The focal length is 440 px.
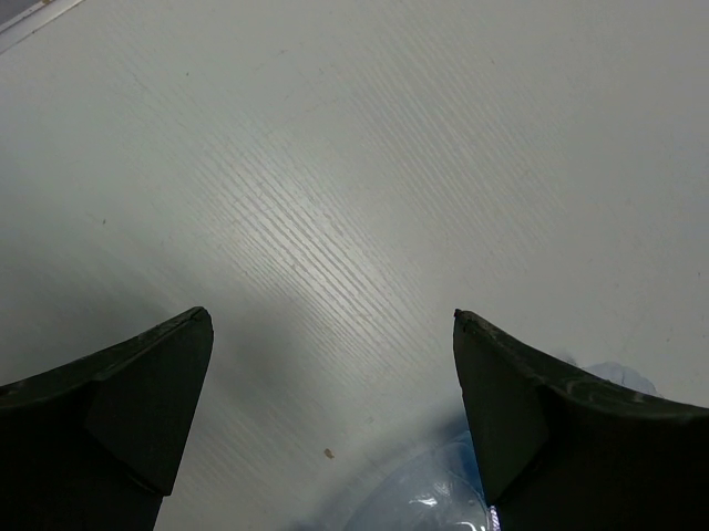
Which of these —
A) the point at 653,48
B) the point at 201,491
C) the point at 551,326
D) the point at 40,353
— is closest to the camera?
the point at 40,353

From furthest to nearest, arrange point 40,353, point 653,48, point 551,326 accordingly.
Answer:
point 653,48 > point 551,326 > point 40,353

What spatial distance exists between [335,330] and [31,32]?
0.661 feet

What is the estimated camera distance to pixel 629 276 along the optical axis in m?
0.310

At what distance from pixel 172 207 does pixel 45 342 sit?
84 millimetres

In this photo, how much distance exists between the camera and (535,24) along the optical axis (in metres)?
0.282

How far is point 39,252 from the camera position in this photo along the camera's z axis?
0.644ft

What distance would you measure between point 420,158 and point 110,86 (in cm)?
16.6

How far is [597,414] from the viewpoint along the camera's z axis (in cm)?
6.4

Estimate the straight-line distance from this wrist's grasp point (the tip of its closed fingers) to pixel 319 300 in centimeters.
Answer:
8.9

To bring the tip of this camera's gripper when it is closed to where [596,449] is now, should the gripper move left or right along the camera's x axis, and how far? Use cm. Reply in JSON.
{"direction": "right", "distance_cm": 4.3}

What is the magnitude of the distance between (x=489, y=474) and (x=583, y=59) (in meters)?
0.297

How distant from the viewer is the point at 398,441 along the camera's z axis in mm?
254

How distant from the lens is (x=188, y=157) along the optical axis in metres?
0.216

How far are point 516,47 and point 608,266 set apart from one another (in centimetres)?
16.2

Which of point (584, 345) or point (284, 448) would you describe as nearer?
point (284, 448)

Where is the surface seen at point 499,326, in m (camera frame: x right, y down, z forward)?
(0.097, 0.036, 0.275)

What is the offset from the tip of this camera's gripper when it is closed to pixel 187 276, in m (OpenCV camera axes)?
(-0.074, -0.014, 0.067)

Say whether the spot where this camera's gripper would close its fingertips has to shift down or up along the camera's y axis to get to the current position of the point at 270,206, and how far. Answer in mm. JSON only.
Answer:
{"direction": "up", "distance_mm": 50}

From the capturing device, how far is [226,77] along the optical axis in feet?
0.726

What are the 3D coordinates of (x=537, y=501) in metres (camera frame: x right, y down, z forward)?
(0.037, 0.045, 0.084)

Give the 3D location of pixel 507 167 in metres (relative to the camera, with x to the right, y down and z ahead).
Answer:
(0.103, -0.065, 0.276)

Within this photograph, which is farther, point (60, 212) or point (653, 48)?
point (653, 48)

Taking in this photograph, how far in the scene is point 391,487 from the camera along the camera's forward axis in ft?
0.828

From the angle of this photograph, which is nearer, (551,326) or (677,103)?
(551,326)

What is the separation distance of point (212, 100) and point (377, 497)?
23.6 centimetres

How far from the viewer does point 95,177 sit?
0.667ft
